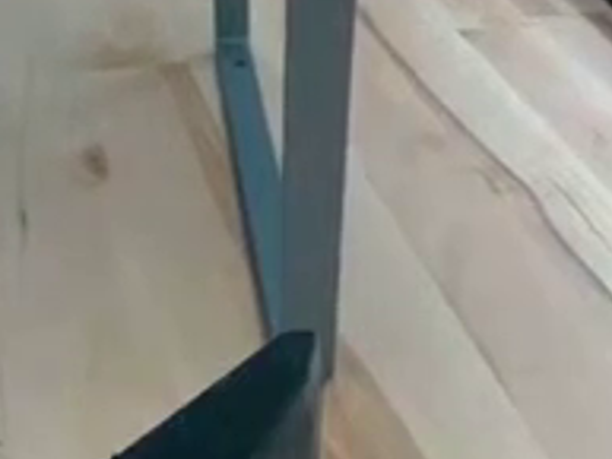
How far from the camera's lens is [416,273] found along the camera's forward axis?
33.5 cm

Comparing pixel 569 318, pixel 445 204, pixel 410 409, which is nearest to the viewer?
pixel 410 409

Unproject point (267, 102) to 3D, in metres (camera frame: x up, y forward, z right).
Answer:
(0.051, 0.422, -0.014)

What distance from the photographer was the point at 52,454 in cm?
26.6

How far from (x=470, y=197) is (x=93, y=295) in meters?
0.139

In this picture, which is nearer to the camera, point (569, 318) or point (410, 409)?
point (410, 409)

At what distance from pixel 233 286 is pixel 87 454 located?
76mm

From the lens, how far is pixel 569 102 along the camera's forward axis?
1.438 feet

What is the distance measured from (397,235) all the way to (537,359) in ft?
0.231

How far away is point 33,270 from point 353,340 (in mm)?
100

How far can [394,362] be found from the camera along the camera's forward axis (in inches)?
11.85

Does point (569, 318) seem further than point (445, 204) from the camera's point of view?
No

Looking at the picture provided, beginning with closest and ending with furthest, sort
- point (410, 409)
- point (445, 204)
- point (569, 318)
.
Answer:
point (410, 409) → point (569, 318) → point (445, 204)

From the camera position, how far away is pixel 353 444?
27.5 centimetres

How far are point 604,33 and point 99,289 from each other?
301mm

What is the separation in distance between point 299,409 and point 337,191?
166 mm

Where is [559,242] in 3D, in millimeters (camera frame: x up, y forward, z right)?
(-4, 354, 89)

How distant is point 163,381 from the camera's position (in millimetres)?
288

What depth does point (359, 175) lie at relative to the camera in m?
0.381

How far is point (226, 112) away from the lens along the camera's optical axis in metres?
0.407

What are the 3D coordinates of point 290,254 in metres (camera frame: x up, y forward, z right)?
(-0.006, 0.268, -0.003)

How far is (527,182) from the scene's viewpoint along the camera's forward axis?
38.4 cm
